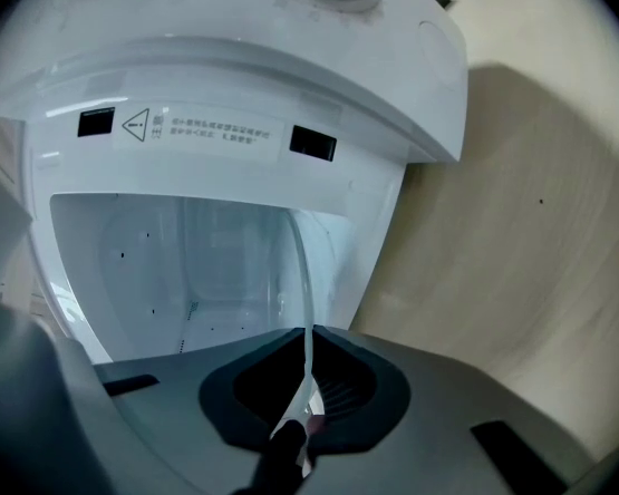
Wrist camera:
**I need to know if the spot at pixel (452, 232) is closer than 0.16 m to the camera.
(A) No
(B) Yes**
B

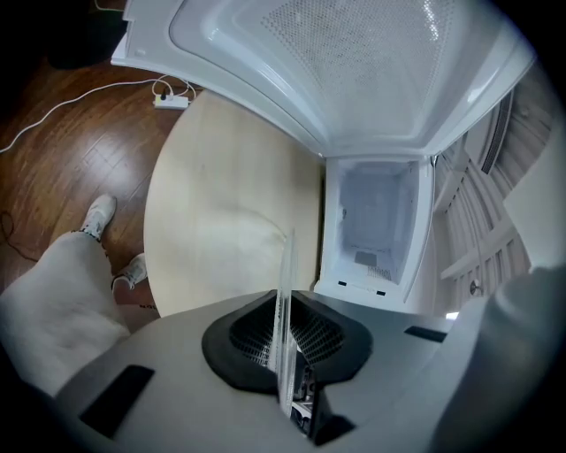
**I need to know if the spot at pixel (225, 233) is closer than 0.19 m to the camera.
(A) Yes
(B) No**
A

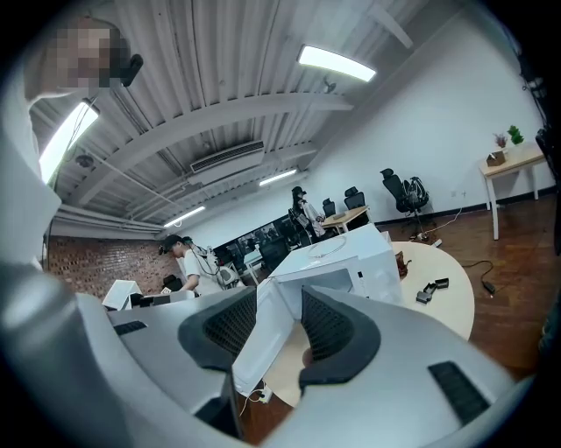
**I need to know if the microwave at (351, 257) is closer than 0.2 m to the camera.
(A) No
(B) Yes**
A

